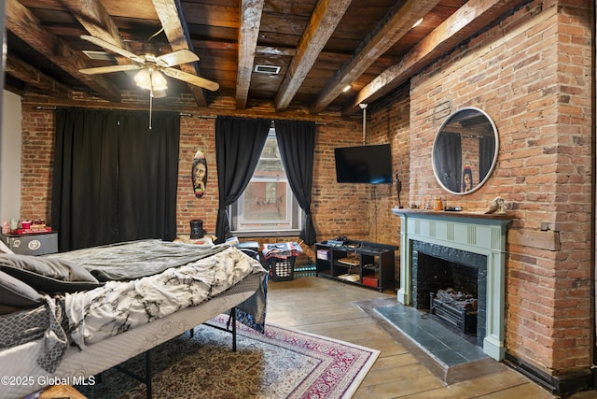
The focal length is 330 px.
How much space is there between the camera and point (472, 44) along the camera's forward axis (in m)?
2.95

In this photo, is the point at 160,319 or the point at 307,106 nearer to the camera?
the point at 160,319

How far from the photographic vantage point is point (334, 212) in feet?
17.7

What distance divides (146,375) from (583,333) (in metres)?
2.96

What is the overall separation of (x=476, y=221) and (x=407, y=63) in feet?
5.93

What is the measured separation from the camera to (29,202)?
4434mm

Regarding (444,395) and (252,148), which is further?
(252,148)

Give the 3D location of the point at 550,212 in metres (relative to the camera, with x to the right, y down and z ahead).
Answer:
(1.74, 0.09, 2.29)

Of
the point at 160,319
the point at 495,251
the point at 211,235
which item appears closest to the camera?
the point at 160,319

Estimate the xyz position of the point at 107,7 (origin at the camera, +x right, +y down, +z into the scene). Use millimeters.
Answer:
(-1553, -1557, 2705)

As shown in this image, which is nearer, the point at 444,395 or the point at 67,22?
the point at 444,395

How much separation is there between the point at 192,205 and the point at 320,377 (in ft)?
10.7

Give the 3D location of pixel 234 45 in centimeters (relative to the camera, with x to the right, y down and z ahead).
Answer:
(-63, -151, 326)

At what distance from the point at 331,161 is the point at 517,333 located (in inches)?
138

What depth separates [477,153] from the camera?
2908 millimetres

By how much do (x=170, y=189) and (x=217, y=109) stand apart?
4.46 ft

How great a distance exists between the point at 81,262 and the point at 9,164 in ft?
9.18

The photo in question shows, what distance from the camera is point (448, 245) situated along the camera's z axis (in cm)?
314

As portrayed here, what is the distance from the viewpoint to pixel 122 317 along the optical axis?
1874mm

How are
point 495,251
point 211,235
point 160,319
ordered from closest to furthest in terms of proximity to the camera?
1. point 160,319
2. point 495,251
3. point 211,235

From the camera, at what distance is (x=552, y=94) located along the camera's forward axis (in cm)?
228

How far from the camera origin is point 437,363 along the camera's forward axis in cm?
254

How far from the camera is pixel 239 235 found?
16.8ft
